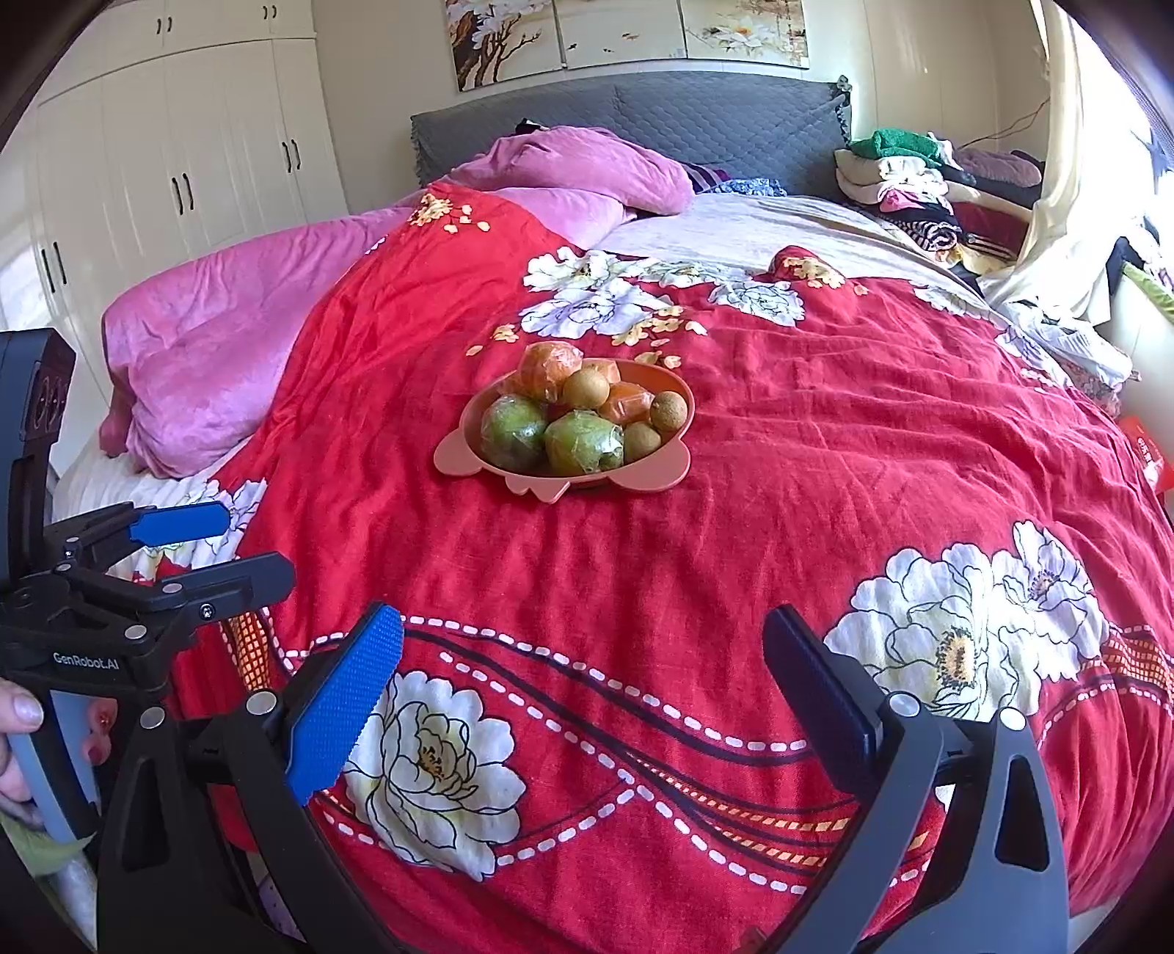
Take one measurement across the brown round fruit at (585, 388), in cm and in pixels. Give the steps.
Actual size ≈ 2.8 cm
Opposite edges: (563, 386), (609, 391)
Apparent size = sqrt((609 - 563)^2 + (391 - 386)^2) = 46 px
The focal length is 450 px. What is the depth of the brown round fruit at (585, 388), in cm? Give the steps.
Depth = focal length * actual size / apparent size = 450 * 2.8 / 46 = 27.4 cm
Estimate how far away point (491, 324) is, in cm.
45.0
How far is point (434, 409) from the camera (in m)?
0.328
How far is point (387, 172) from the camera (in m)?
2.006
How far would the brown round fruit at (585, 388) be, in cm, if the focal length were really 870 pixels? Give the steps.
Depth = focal length * actual size / apparent size = 870 * 2.8 / 46 = 53.0 cm
